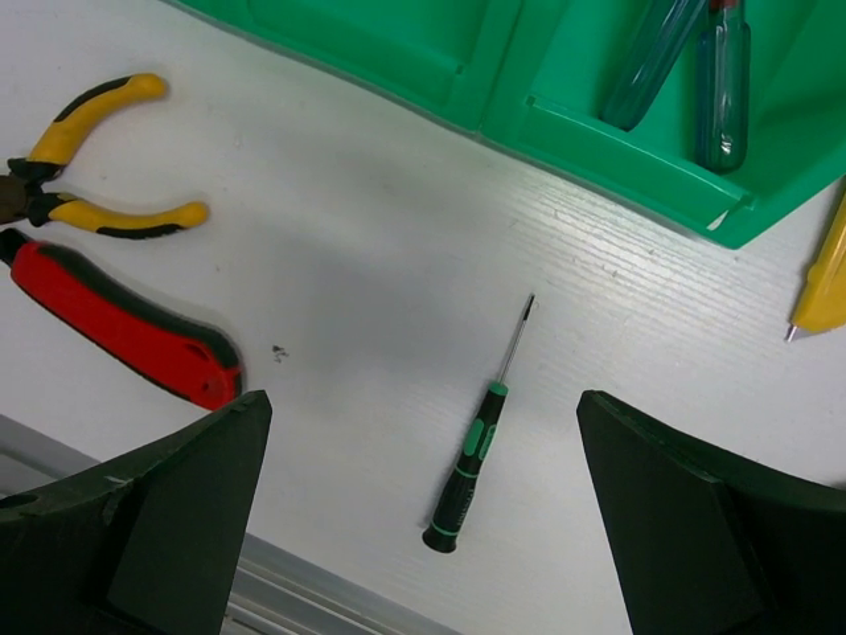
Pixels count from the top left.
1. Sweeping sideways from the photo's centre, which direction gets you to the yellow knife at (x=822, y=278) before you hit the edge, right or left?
right
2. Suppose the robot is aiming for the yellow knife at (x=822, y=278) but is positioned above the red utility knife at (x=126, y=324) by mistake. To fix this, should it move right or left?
right
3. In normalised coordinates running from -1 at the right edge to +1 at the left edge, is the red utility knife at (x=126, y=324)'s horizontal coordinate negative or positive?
positive
